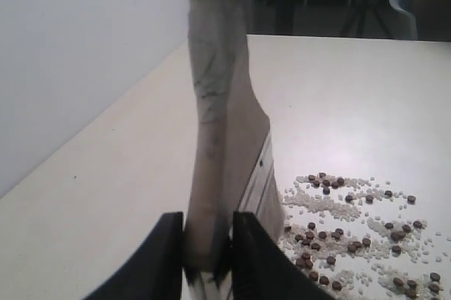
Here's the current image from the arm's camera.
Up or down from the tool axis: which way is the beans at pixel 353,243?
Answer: Down
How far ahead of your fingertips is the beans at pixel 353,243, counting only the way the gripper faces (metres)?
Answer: Roughly 0.189 m
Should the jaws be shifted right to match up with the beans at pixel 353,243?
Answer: Yep
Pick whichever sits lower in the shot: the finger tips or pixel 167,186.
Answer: The finger tips
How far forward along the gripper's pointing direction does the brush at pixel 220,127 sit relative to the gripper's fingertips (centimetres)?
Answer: Roughly 0.9 cm
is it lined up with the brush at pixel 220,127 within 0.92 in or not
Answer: Nope
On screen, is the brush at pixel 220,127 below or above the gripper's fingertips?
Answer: Above
